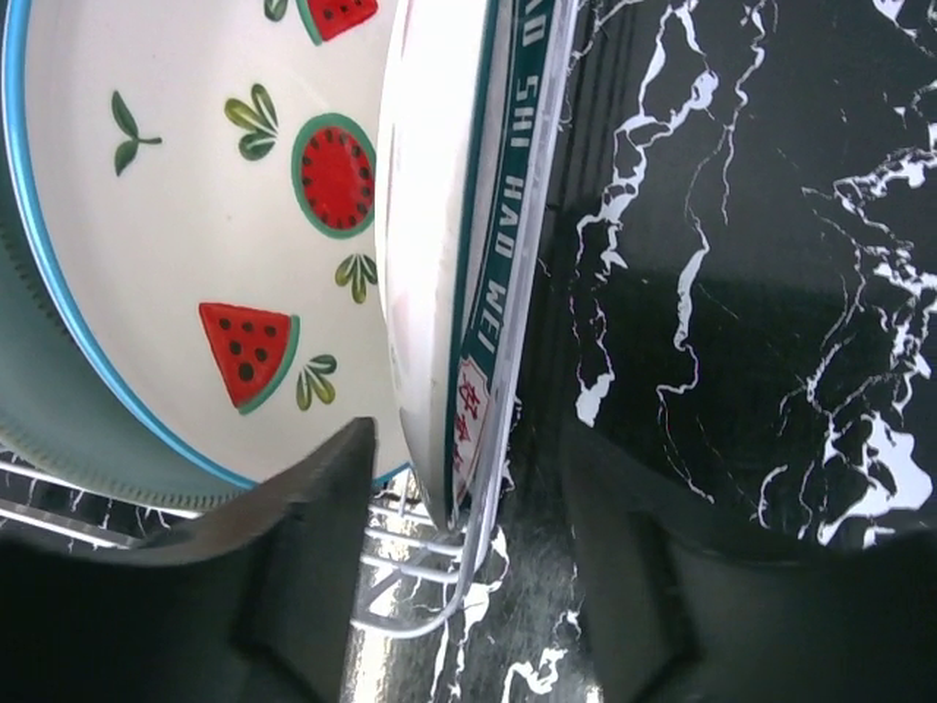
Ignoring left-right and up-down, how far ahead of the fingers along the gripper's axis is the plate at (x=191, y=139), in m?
0.061 metres along the approach axis.
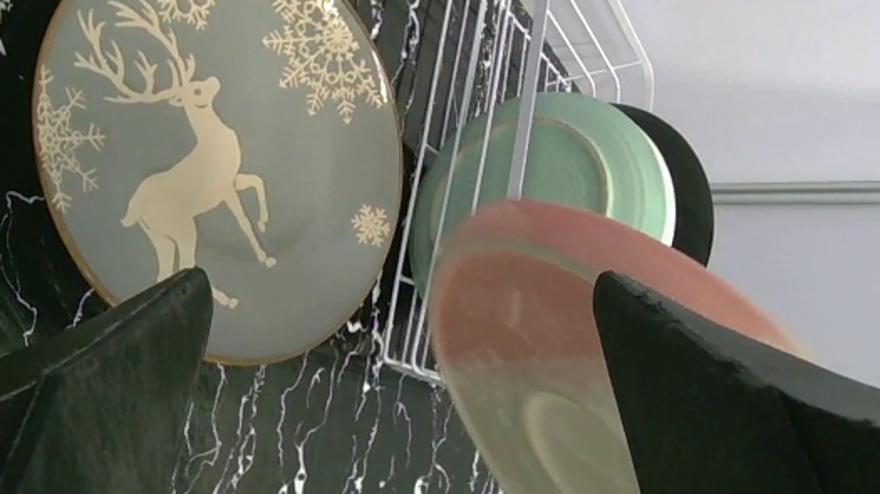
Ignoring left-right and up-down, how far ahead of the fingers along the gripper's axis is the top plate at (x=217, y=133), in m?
0.145 metres along the approach axis.
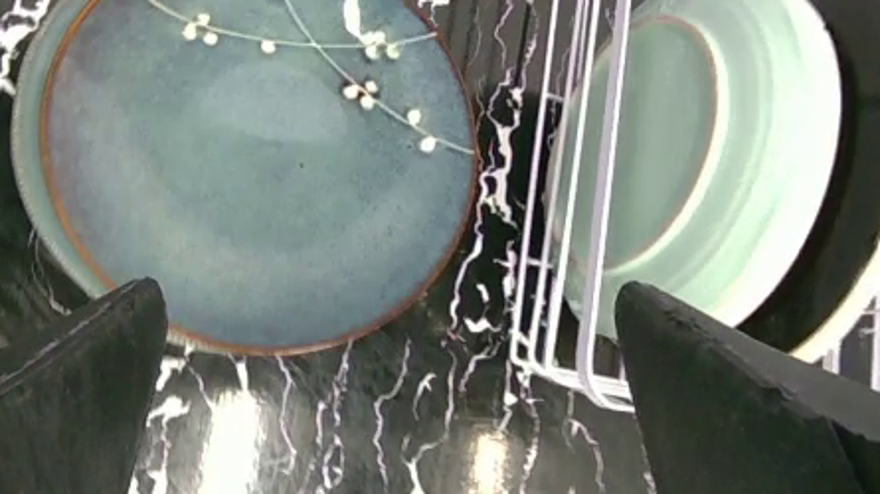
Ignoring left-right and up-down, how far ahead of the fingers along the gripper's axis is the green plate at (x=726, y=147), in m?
0.157 metres along the approach axis.
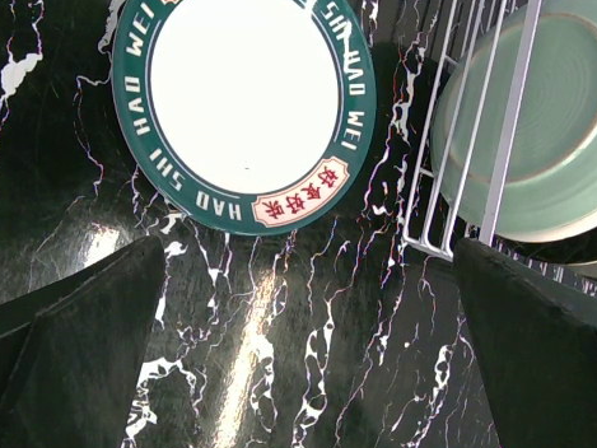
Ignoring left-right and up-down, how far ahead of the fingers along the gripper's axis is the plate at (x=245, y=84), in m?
0.194 metres along the approach axis.
